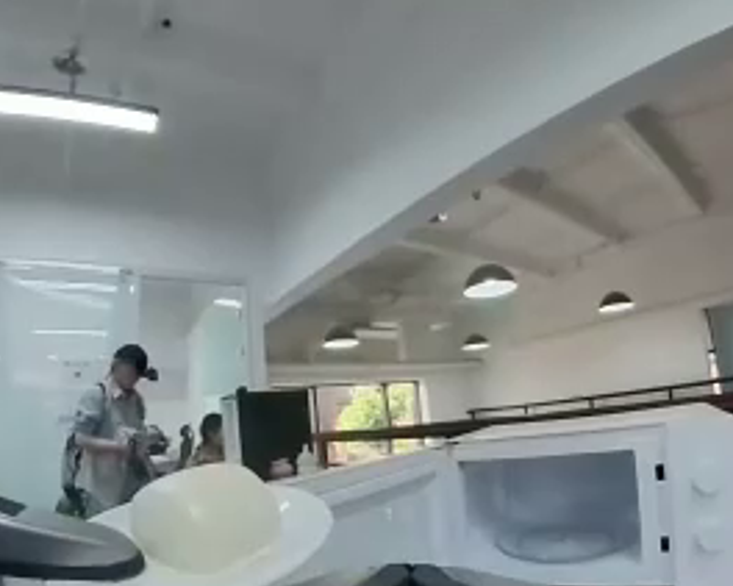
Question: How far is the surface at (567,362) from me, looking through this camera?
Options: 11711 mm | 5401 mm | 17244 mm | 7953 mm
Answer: 5401 mm

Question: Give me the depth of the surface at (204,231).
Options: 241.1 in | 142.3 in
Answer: 142.3 in

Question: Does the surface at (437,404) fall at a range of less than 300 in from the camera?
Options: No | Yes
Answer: Yes

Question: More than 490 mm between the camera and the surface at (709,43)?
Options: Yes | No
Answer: Yes

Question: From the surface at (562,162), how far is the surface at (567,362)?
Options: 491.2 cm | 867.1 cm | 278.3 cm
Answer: 278.3 cm

